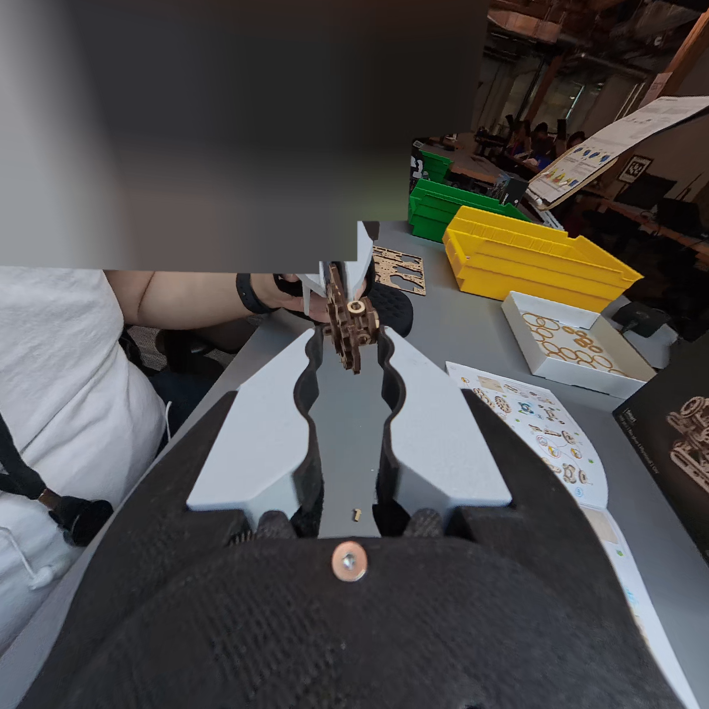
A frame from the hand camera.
is the tiny wooden peg @ x=356, y=514 further away than 40 cm from cam
Answer:
No
In this picture, how far from the camera is the grey table @ x=460, y=326 (cm)? Round it. Answer in a sentence.
Answer:
The range from the camera to the grey table @ x=460, y=326 is 46 cm.
How long would a straight line from the punched wooden sheet @ x=399, y=268 to the tiny wooden peg @ x=356, y=514 be (cm)? Round it. Answer in a sentence.
Answer:
The actual distance between the punched wooden sheet @ x=399, y=268 and the tiny wooden peg @ x=356, y=514 is close to 46 cm.
What is the distance between the camera and the surface at x=677, y=212 (cm)? Round it. Answer in a sentence.
Answer:
The distance from the camera to the surface at x=677, y=212 is 184 cm.
How far is the open instruction booklet @ x=537, y=433 from where the picture was taken (cm)? Round it. Answer in a sentence.
Answer:
From the lens, the open instruction booklet @ x=537, y=433 is about 30 cm away.
I need to know: is the punched wooden sheet @ x=399, y=268 nearer the camera than the surface at x=295, y=401 is?
Answer:
No
Camera-to-surface at x=562, y=585 range (cm)? Round it. Answer in a sentence.
Answer:
The z-distance from the camera to the surface at x=562, y=585 is 5 cm.
distance from camera to the surface at x=706, y=297 (cm)? Round it. Answer in a sentence.
Answer:
The surface at x=706, y=297 appears at a camera distance of 175 cm.
